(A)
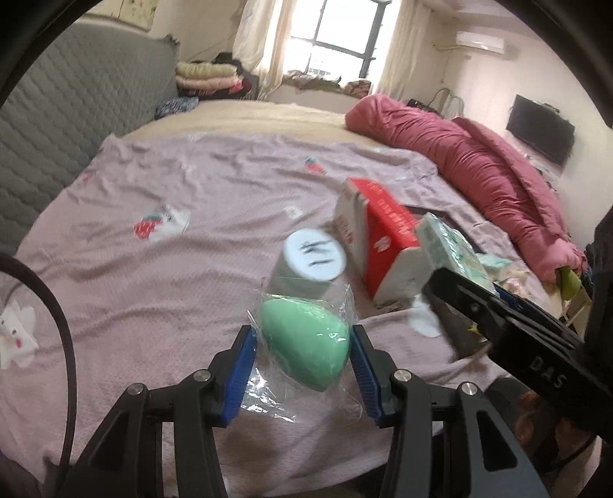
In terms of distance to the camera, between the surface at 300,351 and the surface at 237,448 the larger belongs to the surface at 237,448.
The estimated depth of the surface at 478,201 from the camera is 0.705 meters.
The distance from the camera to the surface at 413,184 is 0.633 meters.
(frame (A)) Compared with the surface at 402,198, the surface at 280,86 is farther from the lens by 1.658 meters.
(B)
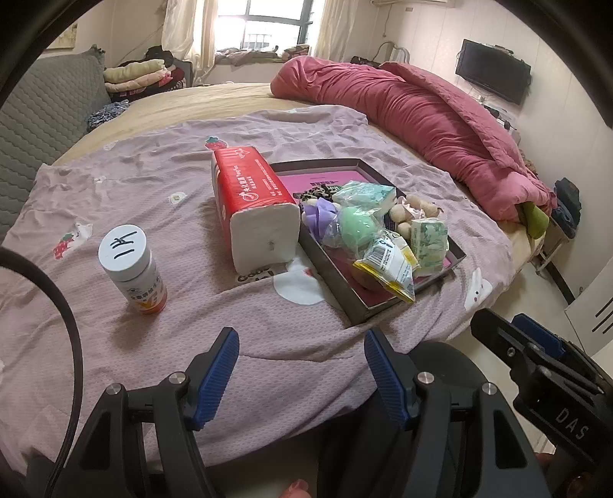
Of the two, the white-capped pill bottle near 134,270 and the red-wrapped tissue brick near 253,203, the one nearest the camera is the white-capped pill bottle.
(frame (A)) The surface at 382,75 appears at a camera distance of 2.138 meters.
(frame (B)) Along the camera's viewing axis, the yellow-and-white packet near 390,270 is 0.223 meters out.
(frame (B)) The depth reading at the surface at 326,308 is 0.258 meters.
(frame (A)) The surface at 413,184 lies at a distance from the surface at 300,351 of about 0.694 meters.
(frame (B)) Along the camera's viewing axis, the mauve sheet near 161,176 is 0.384 meters out.
